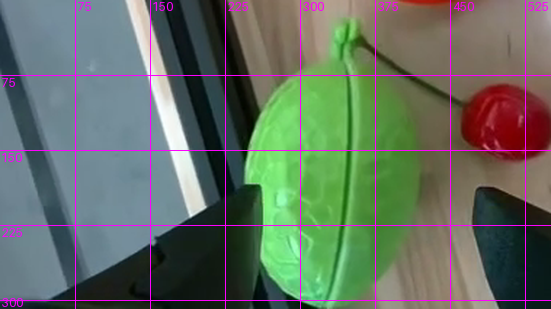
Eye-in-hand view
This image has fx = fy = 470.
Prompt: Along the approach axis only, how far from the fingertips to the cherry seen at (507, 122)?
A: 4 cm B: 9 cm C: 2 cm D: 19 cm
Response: C

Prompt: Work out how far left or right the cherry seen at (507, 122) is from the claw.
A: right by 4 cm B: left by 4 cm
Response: A

